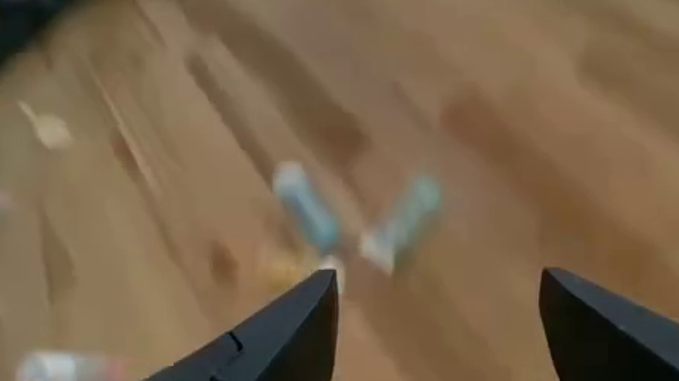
Q: How far into the scene is pixel <678, 17>, counting from the camera? I need it in cm. Answer in JSON.
A: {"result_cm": 31.4}
Q: Quick one: depth of pixel <130, 116>? I need it in cm. Answer in JSON.
A: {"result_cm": 51.0}
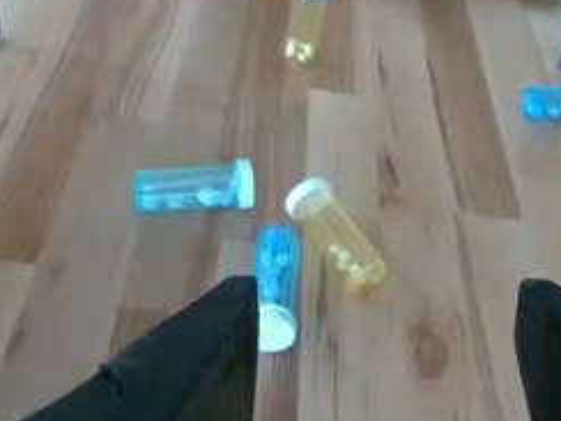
Q: How far into the scene is pixel <488, 369>, counting from the camera? I need it in cm. Answer in JSON.
A: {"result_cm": 36.6}
Q: Quick one: depth of pixel <231, 63>? I need it in cm. Answer in JSON.
A: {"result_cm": 51.2}
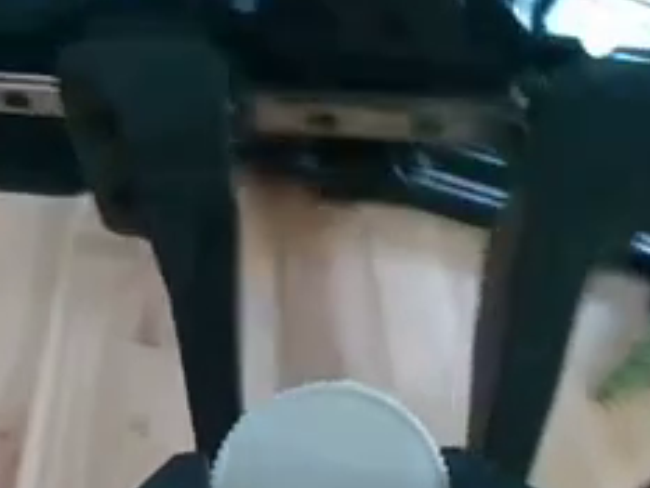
Q: How far into the scene is pixel <260, 244>, counting from the camera? I need it in cm. Answer in JSON.
A: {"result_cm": 54.2}
Q: Quick one: depth of pixel <129, 129>? I need it in cm. Answer in JSON.
A: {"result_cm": 16.0}
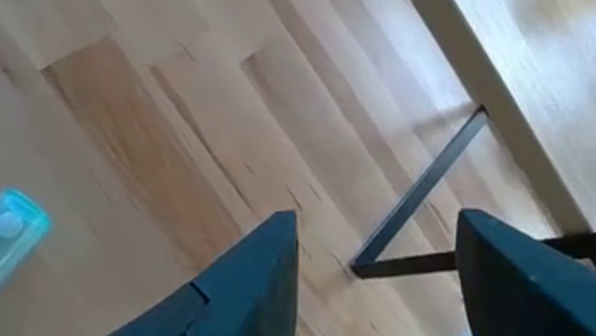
Q: How far into the scene is pixel <28, 113>, counting from the camera? I need it in cm. Answer in JSON.
A: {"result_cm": 24.4}
Q: Quick one: depth of pixel <146, 203>? I need it in cm. Answer in JSON.
A: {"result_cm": 26.4}
